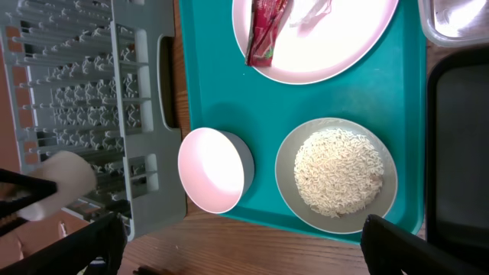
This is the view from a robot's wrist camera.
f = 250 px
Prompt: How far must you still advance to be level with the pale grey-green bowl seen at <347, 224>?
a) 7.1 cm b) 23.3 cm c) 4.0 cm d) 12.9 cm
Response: d) 12.9 cm

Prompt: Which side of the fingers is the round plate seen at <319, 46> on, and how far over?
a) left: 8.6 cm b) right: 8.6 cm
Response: b) right: 8.6 cm

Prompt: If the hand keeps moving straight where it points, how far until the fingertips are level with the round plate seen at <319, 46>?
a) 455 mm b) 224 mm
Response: b) 224 mm

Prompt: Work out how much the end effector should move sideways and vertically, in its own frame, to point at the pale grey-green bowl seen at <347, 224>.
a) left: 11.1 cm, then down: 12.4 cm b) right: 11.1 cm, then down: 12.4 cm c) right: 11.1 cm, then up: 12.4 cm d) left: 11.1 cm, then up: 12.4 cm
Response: b) right: 11.1 cm, then down: 12.4 cm

